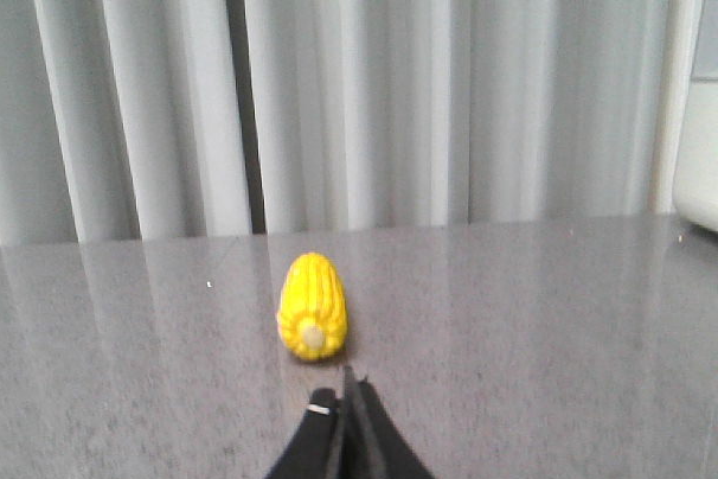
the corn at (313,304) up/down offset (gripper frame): down 93mm
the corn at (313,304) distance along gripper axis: 273mm
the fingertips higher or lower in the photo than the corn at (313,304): lower
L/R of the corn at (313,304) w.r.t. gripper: left
